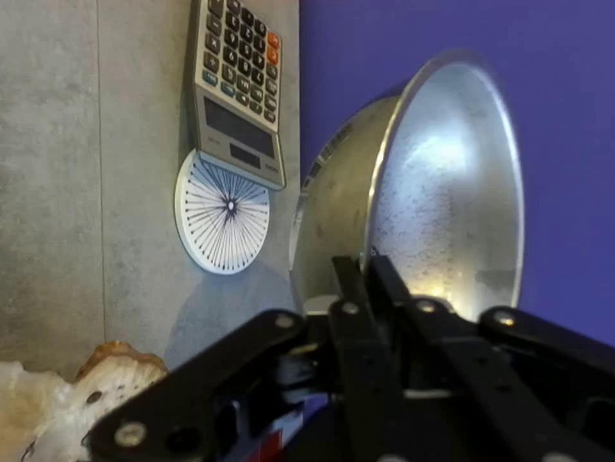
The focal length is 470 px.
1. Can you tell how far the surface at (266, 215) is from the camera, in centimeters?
Around 39.5 centimeters
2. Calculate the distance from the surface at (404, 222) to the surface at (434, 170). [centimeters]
Around 3.2 centimeters
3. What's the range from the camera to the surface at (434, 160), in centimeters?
Around 25.4 centimeters
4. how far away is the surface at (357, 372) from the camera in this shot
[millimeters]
Around 94 millimeters
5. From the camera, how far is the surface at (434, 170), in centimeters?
Around 25.5 centimeters
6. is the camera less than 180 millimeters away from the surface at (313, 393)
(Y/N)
Y
